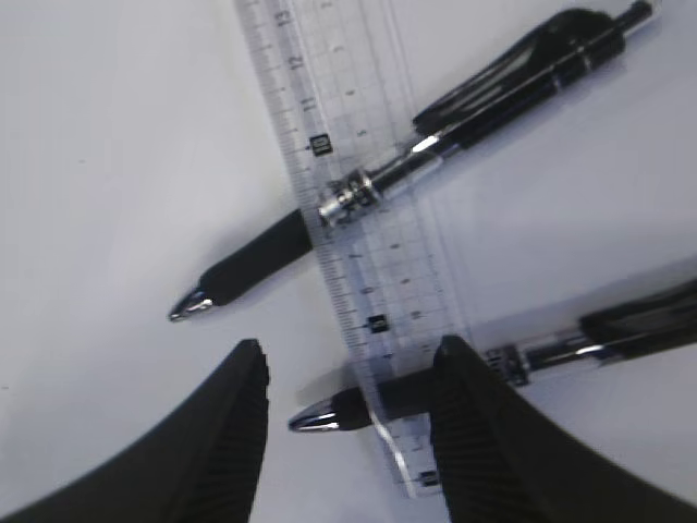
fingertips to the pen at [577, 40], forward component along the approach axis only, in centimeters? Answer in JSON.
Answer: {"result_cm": 3.1}
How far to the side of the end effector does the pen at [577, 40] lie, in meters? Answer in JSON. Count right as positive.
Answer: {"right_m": 0.054}
